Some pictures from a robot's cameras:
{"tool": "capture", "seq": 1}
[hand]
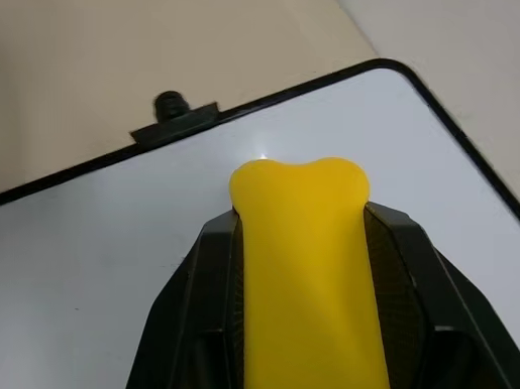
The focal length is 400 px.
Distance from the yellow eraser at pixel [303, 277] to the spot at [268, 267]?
0.008 metres.
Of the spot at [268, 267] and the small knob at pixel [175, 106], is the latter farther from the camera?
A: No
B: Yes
B
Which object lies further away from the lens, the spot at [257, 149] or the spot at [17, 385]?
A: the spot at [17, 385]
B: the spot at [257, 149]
B
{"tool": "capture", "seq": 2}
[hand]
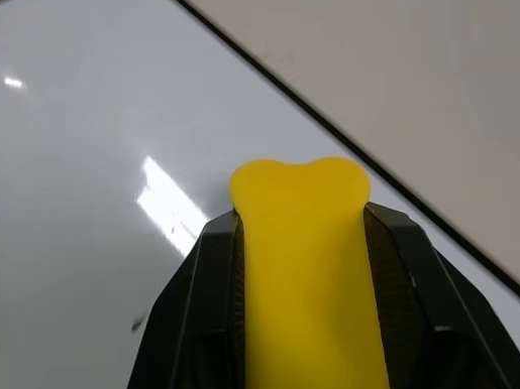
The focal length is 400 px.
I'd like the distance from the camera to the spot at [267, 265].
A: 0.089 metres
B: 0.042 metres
A
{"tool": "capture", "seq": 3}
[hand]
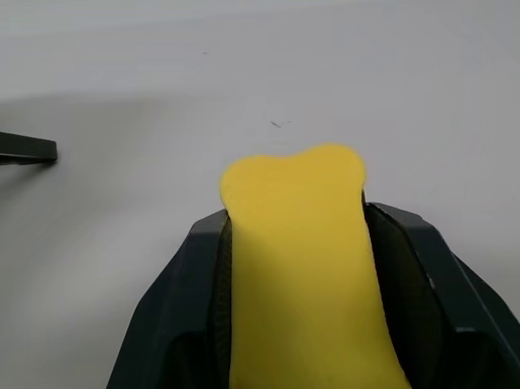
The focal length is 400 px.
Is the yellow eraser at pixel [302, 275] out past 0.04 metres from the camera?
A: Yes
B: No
A
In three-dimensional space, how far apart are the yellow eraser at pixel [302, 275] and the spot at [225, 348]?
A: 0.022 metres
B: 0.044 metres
A
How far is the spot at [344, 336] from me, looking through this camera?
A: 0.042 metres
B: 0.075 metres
B
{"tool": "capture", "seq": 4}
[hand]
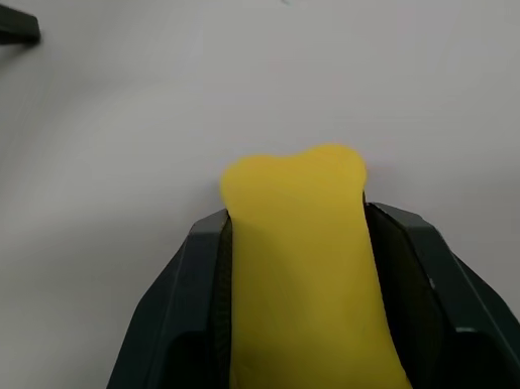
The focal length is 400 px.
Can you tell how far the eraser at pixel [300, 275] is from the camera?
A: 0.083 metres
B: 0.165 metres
A
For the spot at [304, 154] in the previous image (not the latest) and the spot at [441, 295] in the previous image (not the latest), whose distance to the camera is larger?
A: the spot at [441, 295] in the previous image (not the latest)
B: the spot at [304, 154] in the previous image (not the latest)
B
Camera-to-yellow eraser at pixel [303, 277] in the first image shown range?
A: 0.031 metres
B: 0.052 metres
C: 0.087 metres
C
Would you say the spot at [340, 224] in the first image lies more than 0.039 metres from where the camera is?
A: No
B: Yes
B
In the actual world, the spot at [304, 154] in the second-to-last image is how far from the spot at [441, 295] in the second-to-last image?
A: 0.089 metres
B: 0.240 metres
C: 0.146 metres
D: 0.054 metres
D
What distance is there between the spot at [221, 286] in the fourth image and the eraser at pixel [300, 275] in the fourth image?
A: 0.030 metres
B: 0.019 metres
B
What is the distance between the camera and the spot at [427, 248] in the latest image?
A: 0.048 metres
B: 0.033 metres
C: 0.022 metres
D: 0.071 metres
D
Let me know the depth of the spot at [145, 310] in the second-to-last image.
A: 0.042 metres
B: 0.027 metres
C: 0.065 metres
C
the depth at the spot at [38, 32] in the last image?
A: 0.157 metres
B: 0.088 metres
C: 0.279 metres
A
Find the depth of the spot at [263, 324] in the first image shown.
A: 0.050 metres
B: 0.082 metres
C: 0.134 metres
B
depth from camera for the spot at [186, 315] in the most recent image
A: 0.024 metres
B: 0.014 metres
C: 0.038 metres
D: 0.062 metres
D
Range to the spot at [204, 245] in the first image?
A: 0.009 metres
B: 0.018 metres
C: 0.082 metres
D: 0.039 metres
C
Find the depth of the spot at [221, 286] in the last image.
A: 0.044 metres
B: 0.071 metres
B
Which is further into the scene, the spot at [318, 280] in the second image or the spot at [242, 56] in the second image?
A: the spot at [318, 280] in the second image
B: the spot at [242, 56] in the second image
B
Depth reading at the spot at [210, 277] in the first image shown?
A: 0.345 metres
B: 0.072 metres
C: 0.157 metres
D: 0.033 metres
B
